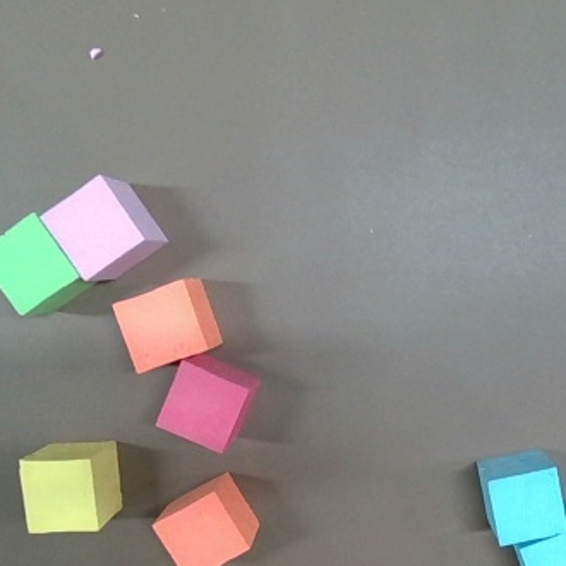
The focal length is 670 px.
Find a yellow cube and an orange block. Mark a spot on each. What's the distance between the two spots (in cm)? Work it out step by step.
Yellow cube: pixel (69, 477), depth ≈ 54.3 cm
Orange block: pixel (210, 527), depth ≈ 54.8 cm
Gap in the image plane ≈ 12.2 cm
Depth gap = 54.8 − 54.3 = 0.5 cm
Straight-line distance = √(gap in the image plane² + depth gap²) = √(12.2² + 0.5²) = 12.2 cm
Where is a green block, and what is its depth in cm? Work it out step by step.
Location: (35, 275)
Edges: (6, 234), (61, 306)
Size in the image = √((61 − 6)² + (306 − 234)²) = 91 px
Physical size ≈ 6.9 cm
Depth = focal length × physical size ÷ size in the image = 670 × 6.9 ÷ 91 = 50.8 cm
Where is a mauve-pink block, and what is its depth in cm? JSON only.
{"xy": [103, 227], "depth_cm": 51.2}
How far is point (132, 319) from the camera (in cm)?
52.4
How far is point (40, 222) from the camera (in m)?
0.516
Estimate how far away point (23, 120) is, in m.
0.557
